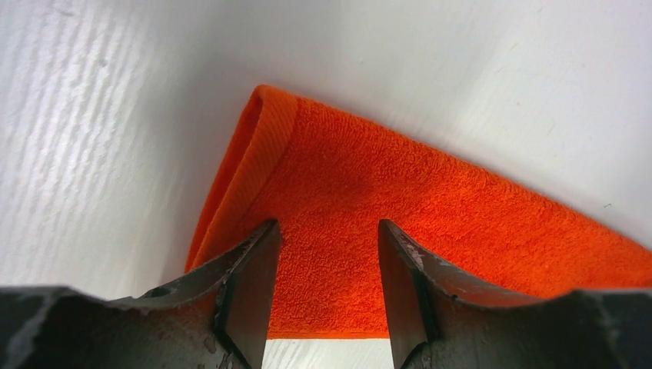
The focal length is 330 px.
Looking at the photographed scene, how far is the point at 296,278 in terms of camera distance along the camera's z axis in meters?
0.166

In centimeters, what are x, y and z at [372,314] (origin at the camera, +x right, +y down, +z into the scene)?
(2.5, 7.7, 19.7)

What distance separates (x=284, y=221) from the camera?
15.2cm

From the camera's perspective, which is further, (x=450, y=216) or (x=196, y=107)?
(x=450, y=216)

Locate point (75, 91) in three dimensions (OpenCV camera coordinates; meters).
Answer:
(-0.081, -0.030, 0.105)

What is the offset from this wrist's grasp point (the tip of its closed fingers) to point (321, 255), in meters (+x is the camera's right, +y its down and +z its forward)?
(-0.003, 0.017, 0.018)

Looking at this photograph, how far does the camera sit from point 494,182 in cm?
19.4

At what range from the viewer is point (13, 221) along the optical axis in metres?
0.112

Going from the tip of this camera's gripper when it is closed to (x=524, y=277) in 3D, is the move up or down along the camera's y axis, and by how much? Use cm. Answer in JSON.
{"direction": "down", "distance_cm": 5.2}

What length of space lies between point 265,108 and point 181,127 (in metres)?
0.032

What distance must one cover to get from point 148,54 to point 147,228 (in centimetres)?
6.5

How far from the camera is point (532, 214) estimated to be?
22.2 centimetres

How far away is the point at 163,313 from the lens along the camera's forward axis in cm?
4.7

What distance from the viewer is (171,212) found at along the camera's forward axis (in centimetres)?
13.2

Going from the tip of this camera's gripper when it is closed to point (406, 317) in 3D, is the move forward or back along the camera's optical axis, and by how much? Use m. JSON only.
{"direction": "back", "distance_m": 0.056}

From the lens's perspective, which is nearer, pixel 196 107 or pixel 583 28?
pixel 196 107

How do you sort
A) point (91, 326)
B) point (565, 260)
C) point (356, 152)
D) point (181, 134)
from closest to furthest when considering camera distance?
point (91, 326), point (181, 134), point (356, 152), point (565, 260)

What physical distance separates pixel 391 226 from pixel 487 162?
96 millimetres

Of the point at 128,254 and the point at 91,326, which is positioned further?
the point at 128,254

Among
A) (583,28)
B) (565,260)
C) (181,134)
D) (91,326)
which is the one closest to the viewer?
(91,326)

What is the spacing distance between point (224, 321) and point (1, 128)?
9.5 centimetres

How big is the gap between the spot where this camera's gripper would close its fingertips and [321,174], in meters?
0.024

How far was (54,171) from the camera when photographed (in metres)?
0.111

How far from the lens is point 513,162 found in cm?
20.1

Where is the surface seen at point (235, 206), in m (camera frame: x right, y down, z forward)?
(-0.039, 0.008, 0.135)

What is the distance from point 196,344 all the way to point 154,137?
8.5 centimetres

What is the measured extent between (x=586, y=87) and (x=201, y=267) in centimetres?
23.6
